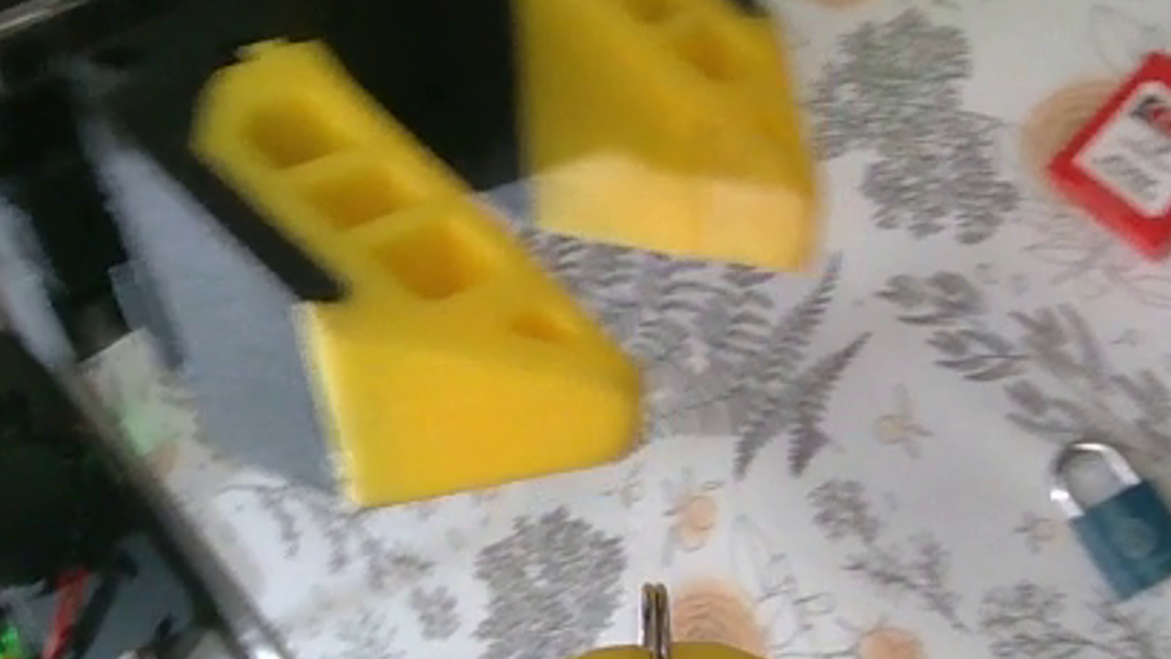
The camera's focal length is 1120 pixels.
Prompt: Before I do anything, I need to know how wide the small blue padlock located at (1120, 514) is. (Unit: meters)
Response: 0.024 meters

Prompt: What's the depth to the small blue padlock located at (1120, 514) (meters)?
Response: 0.295 meters

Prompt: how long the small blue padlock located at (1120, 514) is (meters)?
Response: 0.042 meters

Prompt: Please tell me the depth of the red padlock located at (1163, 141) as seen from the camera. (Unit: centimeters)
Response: 30.4 centimeters

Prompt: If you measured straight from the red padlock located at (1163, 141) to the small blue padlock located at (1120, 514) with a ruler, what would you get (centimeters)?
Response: 10.1 centimeters

